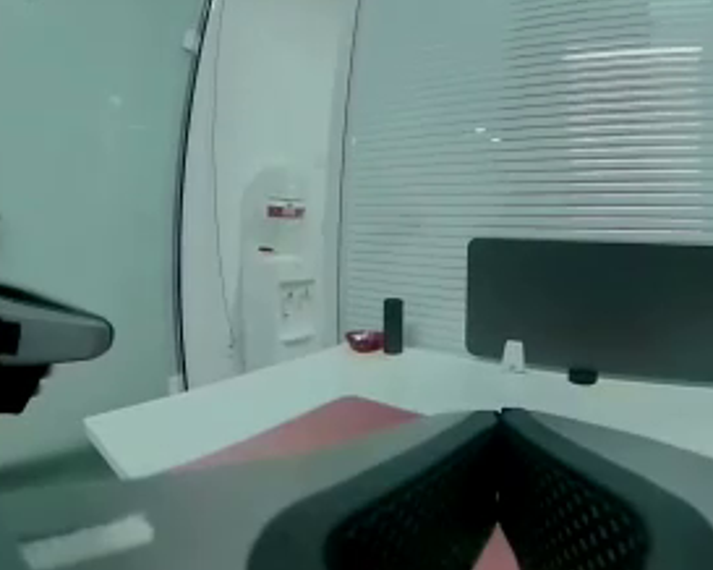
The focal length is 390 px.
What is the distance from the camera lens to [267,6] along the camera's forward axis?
6.668ft

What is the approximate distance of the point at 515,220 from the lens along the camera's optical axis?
2.336 ft

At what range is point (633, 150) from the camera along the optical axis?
1.776 feet

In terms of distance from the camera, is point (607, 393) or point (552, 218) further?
point (552, 218)

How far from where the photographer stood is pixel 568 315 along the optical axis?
24.64 inches

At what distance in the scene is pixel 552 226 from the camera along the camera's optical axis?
2.176 feet

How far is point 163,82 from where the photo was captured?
1.54 metres

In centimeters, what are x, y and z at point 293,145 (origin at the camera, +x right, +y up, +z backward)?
(-39.7, 80.5, -233.2)

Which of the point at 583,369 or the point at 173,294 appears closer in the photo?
the point at 583,369

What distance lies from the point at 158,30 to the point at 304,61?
1.01m

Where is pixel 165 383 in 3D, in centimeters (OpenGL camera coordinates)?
(-81.6, -41.7, -174.1)

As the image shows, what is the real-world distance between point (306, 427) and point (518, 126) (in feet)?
2.10

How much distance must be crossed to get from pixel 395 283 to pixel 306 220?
1454 millimetres

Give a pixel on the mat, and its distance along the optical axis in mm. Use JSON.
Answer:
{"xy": [296, 430], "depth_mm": 548}

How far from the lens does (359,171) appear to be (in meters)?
0.97

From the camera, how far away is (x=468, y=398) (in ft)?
2.02

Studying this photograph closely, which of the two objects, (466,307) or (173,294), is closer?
(466,307)

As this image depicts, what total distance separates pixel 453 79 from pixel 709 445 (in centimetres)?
82.0
